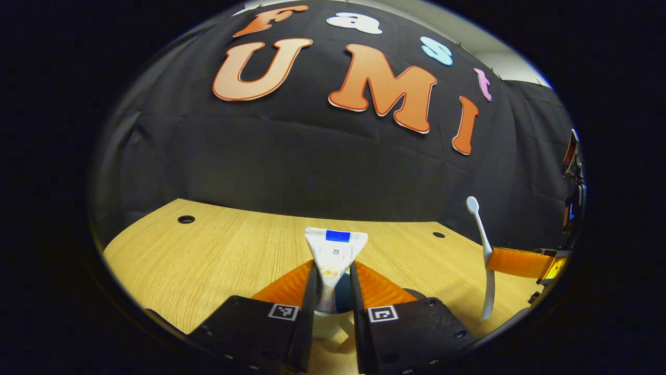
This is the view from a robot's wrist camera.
The spot at pixel <389, 254> from the spot at pixel <209, 150>, distance, in inches?
=> 25.4 inches.
I'd like to know which is nearer the camera: the toothpaste at pixel <334, 250> or the spot at pixel <393, 251>.
=> The toothpaste at pixel <334, 250>.
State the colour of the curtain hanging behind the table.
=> The curtain is black.
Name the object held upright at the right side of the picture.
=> A toothbrush
Estimate the camera's range to the spot at pixel <271, 278>. Measure in inches.
=> 9.9 inches.
distance camera the spot at pixel <389, 254>
Measure in inches.
=> 15.6 inches.
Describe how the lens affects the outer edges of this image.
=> Fisheye view with black edges
